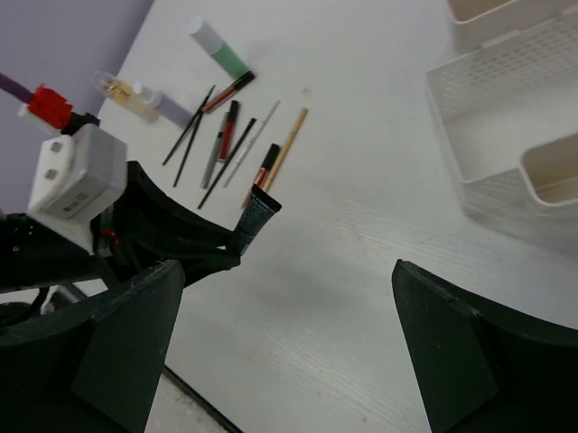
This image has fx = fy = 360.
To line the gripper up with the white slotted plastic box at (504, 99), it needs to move 23.5 centimeters right.
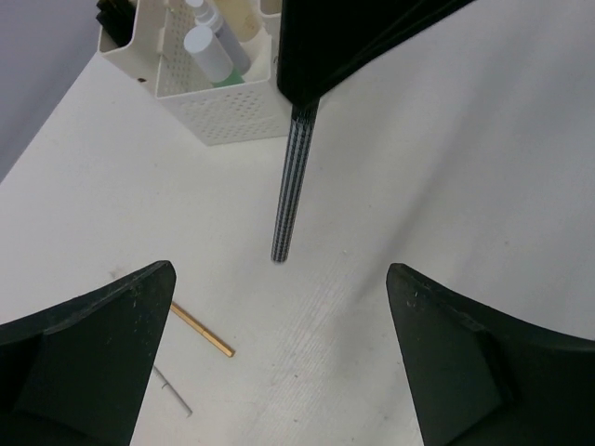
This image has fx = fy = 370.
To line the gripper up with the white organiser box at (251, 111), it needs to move 3.9 centimeters left.
